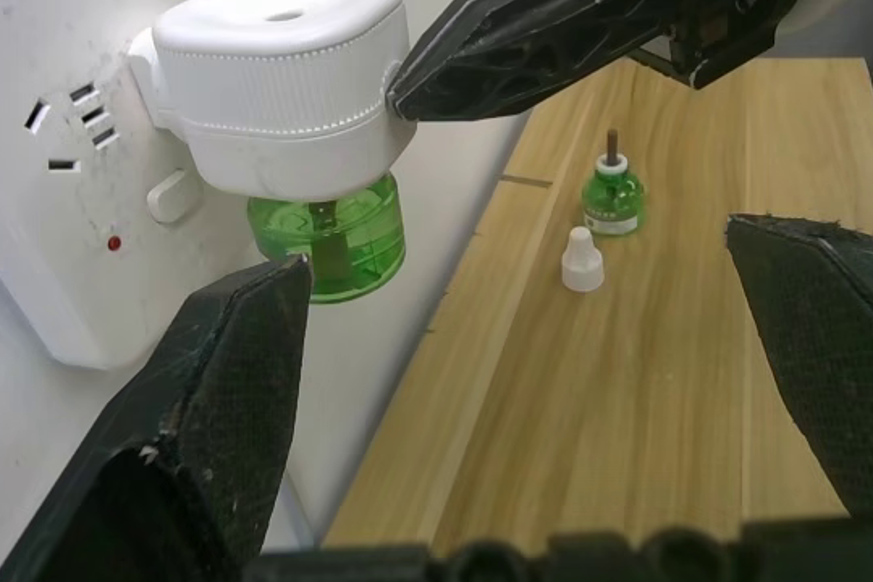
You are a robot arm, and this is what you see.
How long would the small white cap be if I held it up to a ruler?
4.2 cm
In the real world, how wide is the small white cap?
2.7 cm
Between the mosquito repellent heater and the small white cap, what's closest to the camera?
The mosquito repellent heater
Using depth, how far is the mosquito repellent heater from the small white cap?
30.1 cm
